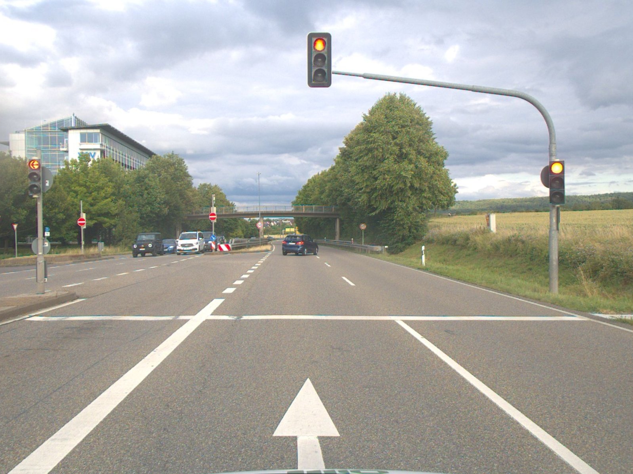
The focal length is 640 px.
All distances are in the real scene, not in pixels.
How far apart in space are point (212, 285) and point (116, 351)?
35.9ft

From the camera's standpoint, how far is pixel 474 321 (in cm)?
1143

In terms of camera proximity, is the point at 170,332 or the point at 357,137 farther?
the point at 357,137

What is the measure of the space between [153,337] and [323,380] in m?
3.72

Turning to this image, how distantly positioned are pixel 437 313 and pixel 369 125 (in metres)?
44.1

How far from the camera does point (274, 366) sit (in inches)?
290

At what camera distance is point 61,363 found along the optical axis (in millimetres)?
7603

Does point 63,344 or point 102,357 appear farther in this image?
point 63,344

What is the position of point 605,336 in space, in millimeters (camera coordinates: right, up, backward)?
(4395, -1447, -9816)

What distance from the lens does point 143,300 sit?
15.0 metres

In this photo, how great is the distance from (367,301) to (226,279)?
8393 mm

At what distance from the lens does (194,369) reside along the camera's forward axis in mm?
7203

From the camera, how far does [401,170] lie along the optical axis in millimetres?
53052

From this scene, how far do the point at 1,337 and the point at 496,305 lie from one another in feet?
31.8

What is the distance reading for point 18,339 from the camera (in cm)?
932

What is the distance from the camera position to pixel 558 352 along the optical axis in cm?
838

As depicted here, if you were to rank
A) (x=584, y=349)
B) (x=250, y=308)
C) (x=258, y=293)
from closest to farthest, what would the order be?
(x=584, y=349) < (x=250, y=308) < (x=258, y=293)

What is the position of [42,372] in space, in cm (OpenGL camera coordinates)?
(-307, -145, -709)

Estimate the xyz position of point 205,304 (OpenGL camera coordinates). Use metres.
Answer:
(-2.42, -1.41, -13.94)

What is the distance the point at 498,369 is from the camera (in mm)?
7342

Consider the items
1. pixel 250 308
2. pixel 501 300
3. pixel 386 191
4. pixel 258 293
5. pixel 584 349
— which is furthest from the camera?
pixel 386 191

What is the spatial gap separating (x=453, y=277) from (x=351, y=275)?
3.83 meters

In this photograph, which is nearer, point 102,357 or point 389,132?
point 102,357
